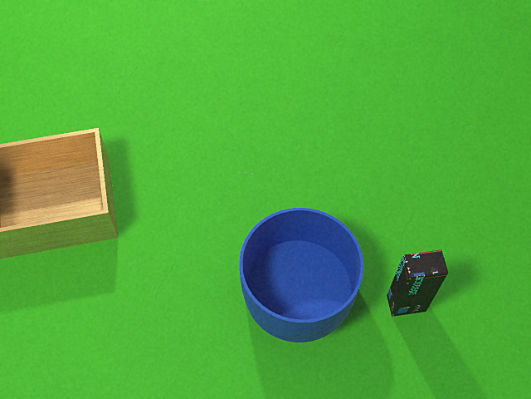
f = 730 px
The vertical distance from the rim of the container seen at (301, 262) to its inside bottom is 7.4 cm.
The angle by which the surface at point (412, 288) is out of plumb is 0°.
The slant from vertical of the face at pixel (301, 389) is 90°.
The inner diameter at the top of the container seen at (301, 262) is 12.9 cm.
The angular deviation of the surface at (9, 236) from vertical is 0°.
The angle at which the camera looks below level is 62°.
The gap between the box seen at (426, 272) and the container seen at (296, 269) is 3.6 cm.
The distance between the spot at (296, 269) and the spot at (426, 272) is 17.7 cm.
